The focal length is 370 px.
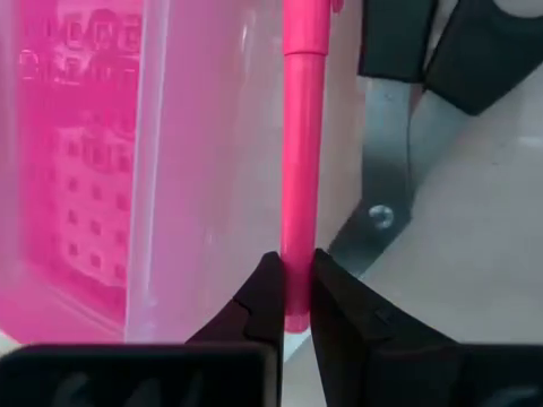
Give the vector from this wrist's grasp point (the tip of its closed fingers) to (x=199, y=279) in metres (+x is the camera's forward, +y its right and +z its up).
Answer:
(0.039, -0.037, -0.012)

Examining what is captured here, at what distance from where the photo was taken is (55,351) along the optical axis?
0.109 ft

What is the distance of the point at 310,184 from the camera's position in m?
0.089

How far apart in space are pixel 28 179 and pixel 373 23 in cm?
19.8

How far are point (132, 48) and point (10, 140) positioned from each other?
0.351 ft

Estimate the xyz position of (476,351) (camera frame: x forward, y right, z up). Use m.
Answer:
(0.034, 0.019, -0.014)

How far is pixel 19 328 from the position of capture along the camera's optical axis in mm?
196

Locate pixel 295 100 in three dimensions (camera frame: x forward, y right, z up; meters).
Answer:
(0.085, 0.006, 0.024)

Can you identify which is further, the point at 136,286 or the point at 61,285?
the point at 61,285

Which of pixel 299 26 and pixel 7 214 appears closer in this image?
pixel 299 26

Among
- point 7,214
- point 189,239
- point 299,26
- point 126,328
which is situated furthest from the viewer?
point 7,214

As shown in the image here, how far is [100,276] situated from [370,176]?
0.494ft

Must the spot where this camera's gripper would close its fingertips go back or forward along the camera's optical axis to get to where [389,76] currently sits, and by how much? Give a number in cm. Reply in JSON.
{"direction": "back", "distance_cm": 2.7}

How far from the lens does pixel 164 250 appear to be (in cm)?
15.4

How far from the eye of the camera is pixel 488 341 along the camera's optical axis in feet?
0.321

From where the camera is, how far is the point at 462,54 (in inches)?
3.04

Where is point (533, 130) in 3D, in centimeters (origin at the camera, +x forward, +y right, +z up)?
(8.5, 6.0, 1.7)

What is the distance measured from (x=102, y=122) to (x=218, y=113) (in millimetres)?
70

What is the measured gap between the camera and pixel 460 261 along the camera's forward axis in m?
0.097

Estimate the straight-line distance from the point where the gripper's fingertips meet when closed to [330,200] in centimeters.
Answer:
2.3

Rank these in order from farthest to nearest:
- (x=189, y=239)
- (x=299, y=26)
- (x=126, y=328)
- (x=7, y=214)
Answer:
(x=7, y=214) > (x=126, y=328) > (x=189, y=239) > (x=299, y=26)

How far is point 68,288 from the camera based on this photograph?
19.7 centimetres

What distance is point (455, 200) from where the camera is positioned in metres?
0.094

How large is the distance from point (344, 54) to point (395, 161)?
0.114 ft

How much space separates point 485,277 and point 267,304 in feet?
0.203

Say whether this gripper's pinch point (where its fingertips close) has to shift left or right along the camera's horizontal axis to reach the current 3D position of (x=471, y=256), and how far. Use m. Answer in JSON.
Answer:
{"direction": "right", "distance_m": 0.045}

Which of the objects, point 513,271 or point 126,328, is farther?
point 126,328
